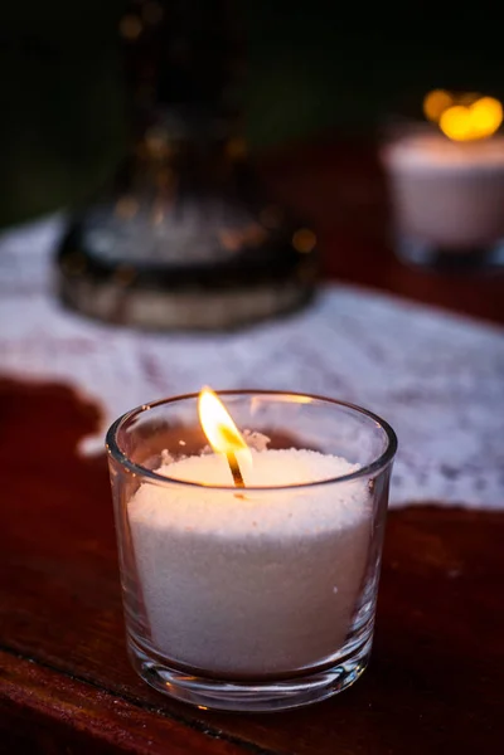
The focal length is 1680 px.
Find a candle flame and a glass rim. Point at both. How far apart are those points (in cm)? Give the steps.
Candle flame: at (222, 432), depth ~ 43.7 cm
Glass rim: at (231, 490), depth ~ 40.1 cm
Difference in the image plane ~ 1.3 cm
Depth difference = 43.7 - 40.1 = 3.6 cm
Straight-line distance = sqrt(difference in the image plane**2 + depth difference**2) = sqrt(1.3**2 + 3.6**2) = 3.8 cm
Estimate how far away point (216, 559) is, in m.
0.407
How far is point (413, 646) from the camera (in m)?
0.455
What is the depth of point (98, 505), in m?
0.543
